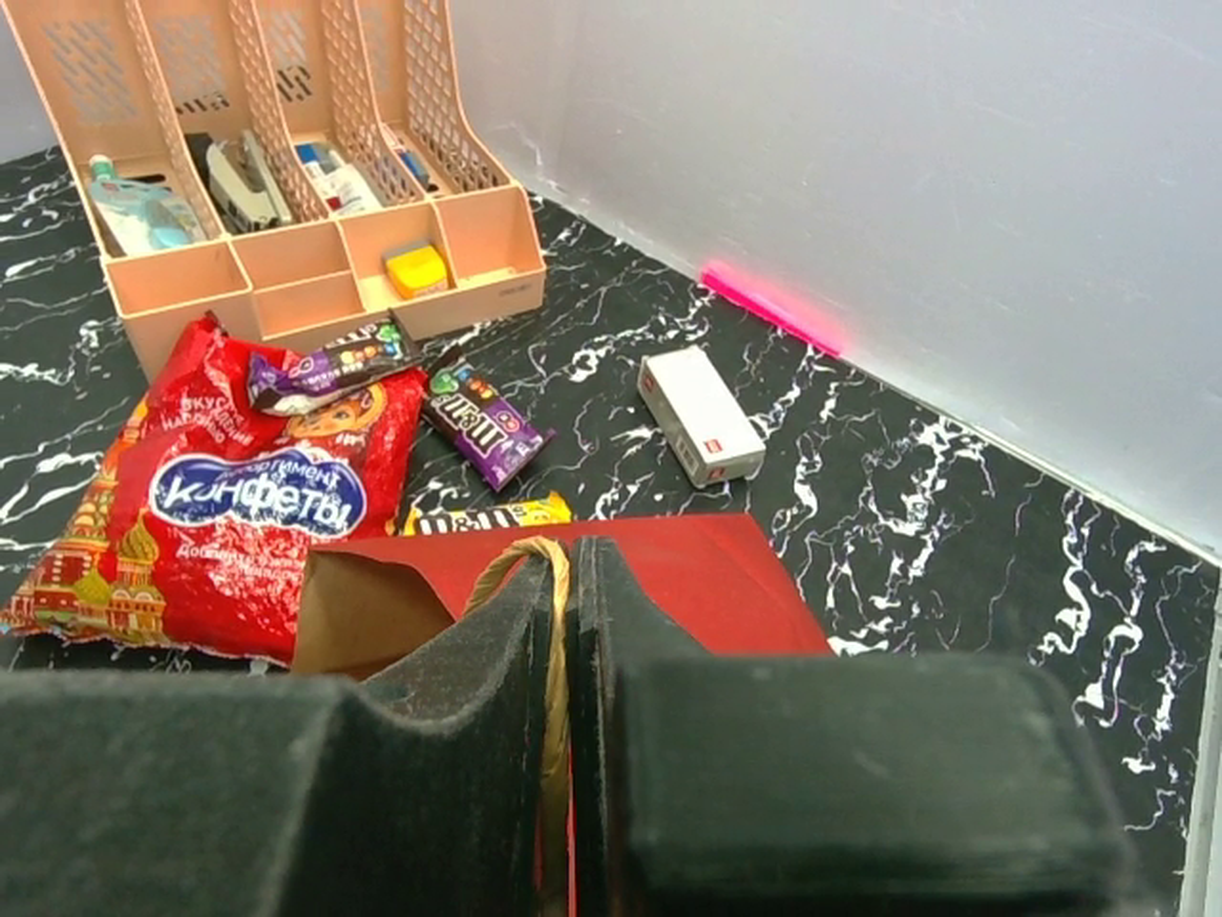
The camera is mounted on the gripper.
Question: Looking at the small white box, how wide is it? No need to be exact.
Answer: About 61 mm

